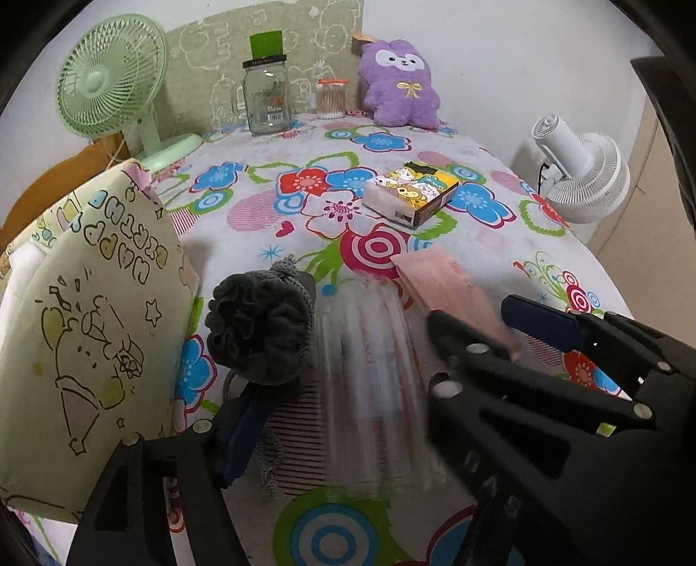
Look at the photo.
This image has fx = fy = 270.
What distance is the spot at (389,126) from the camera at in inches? approx. 14.9 in
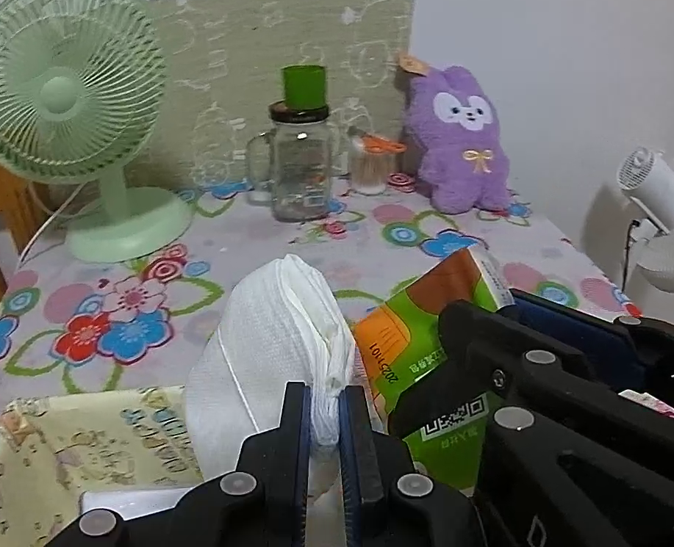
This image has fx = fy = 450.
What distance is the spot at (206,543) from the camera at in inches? approx. 2.4 in
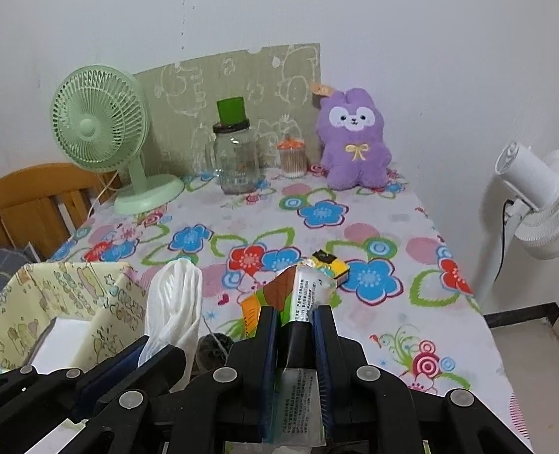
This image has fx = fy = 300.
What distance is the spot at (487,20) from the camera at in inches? approx. 18.2 in
